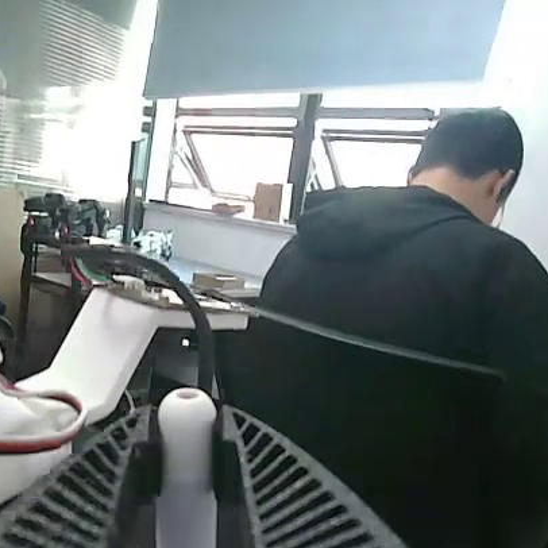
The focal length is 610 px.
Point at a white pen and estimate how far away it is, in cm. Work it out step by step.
Pixel: (185, 512)
Opposite edges: (155, 518), (216, 518)
Apparent size = 216 - 155 = 61 px
True size ≈ 1.3 cm
Depth = focal length * true size / apparent size = 610 * 1.3 / 61 = 13.0 cm
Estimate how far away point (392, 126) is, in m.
2.426
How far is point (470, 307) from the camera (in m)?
0.639
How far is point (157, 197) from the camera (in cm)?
315.3
